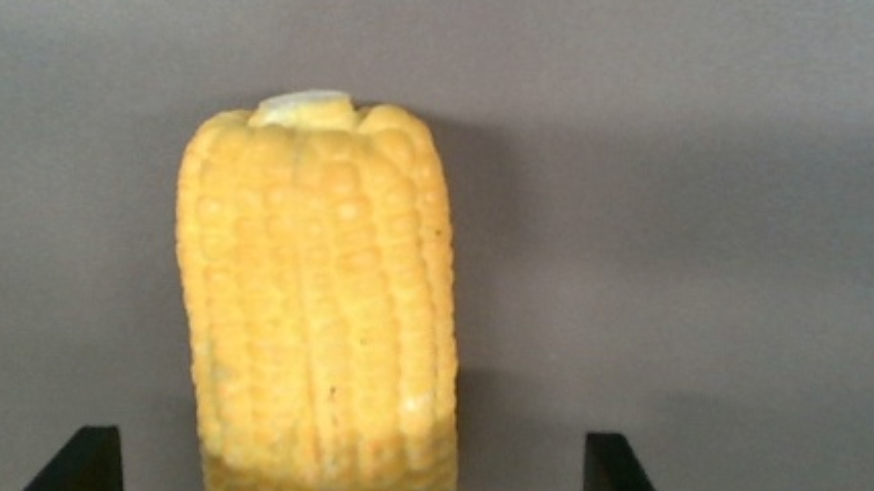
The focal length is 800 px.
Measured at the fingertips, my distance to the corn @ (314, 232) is 2.4 in.
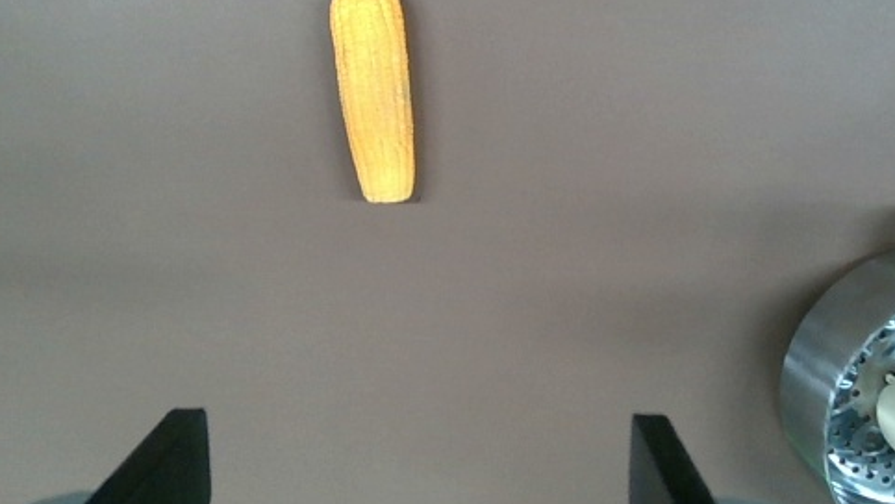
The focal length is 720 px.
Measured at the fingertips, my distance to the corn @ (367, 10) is 14.4 in.
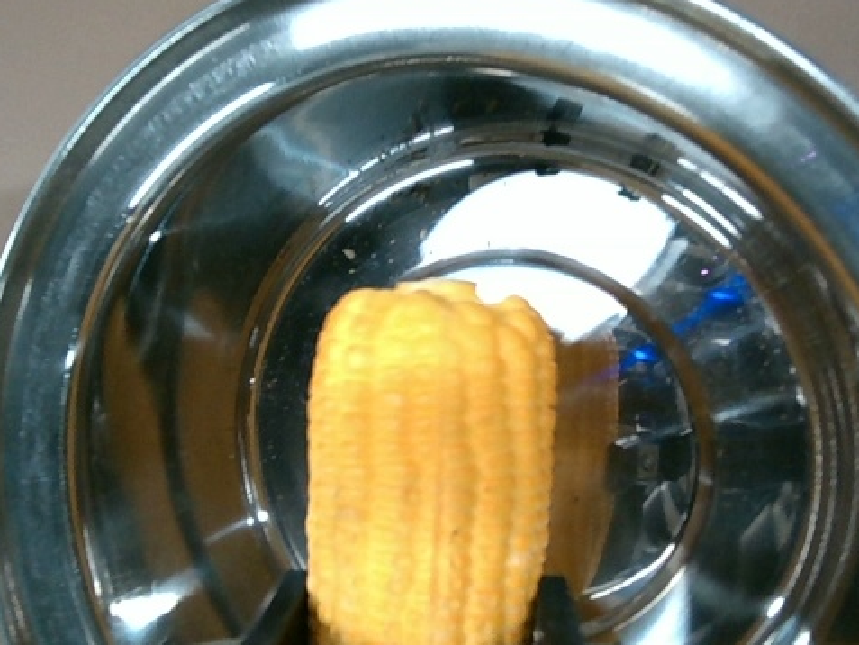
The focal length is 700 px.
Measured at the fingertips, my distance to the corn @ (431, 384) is 2.8 in.
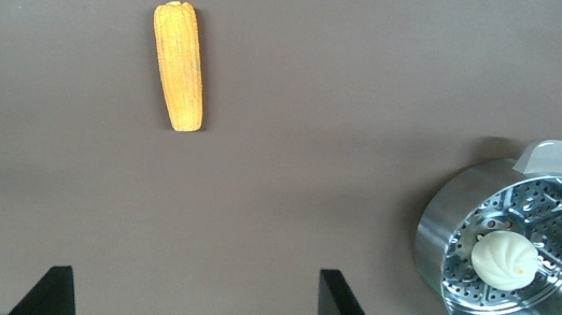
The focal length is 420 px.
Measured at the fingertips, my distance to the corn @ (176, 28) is 14.2 in.
